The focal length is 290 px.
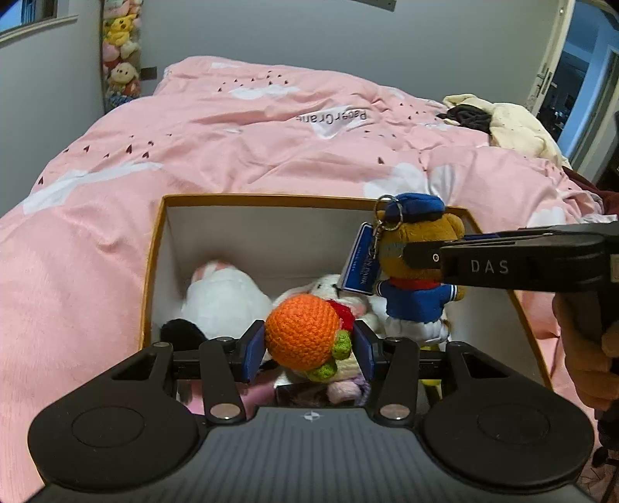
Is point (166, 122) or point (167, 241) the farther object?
point (166, 122)

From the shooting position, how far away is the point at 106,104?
4.410 feet

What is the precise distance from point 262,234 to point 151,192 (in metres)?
0.13

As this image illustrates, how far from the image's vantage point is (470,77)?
1480 millimetres

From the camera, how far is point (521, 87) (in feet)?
4.62

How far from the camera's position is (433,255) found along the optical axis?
16.6 centimetres

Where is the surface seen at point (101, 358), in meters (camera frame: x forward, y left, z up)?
(0.135, 0.128, -0.063)

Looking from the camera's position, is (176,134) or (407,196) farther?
(176,134)

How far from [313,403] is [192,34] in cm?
195.3

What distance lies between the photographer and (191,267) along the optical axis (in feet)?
0.87

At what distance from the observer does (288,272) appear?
30.4 centimetres

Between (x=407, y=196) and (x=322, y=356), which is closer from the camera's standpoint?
(x=322, y=356)

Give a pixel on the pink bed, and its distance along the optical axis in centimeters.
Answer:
(232,147), 38.4 centimeters

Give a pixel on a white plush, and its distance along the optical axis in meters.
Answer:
[224,302], 0.194 meters

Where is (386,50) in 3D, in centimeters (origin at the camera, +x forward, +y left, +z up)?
(146.1, -49.7, 133.1)

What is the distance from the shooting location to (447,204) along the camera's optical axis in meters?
0.43

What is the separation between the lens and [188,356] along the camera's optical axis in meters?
0.09

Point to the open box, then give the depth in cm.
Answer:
(155, 271), 16.8 cm

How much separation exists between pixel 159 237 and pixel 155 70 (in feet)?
6.32

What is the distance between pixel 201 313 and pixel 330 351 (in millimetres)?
98

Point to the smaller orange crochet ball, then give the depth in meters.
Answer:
(302, 333), 0.129 meters
